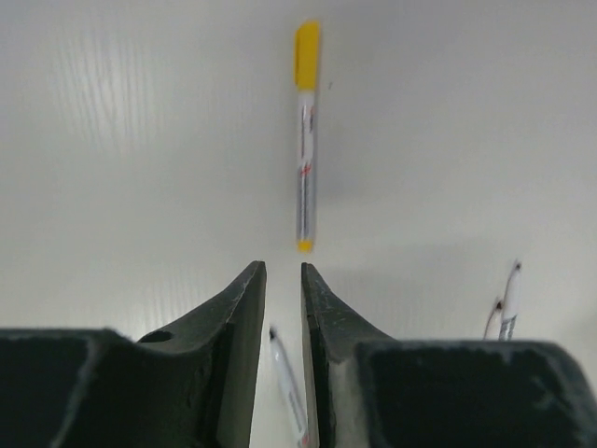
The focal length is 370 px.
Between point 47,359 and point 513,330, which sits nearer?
point 47,359

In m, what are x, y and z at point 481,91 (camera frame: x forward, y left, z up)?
(0.244, -0.124, 0.091)

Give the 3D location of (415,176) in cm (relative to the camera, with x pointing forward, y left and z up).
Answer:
(24.6, -8.0, 3.3)

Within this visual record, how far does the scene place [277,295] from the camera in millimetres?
246

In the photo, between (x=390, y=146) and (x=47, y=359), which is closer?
(x=47, y=359)

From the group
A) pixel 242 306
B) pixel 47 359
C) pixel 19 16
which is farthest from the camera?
pixel 19 16

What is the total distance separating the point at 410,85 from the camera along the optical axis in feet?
0.781

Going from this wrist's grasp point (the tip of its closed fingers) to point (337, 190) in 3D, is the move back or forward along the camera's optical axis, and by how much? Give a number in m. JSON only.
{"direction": "forward", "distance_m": 0.092}

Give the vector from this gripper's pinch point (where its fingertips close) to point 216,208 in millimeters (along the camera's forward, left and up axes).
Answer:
(86, 53, 30)

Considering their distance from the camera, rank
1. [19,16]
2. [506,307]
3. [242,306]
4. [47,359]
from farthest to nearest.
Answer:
[506,307] > [19,16] > [242,306] > [47,359]

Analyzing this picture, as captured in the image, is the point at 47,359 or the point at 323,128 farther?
the point at 323,128

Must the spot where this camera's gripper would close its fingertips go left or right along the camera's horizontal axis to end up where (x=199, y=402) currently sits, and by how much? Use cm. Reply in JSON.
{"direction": "left", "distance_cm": 1.7}

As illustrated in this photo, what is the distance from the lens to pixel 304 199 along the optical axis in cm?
23.8

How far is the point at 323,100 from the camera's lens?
0.766ft

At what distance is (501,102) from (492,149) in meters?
0.032

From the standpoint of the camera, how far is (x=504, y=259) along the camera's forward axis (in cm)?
26.0

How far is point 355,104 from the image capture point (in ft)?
0.774

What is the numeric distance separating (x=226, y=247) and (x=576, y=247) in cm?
25.3

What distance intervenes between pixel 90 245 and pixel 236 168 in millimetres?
104

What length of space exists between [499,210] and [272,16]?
20.0 cm

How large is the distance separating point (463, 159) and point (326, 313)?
20.0 centimetres

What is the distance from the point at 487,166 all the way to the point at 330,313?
0.210m

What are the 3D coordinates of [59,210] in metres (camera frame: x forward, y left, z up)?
(0.225, 0.148, 0.010)

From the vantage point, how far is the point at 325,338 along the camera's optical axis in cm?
7.5

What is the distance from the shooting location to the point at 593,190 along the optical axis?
26.1 centimetres

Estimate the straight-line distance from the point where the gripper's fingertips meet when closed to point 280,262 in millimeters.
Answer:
95

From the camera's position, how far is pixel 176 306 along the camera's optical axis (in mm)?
240
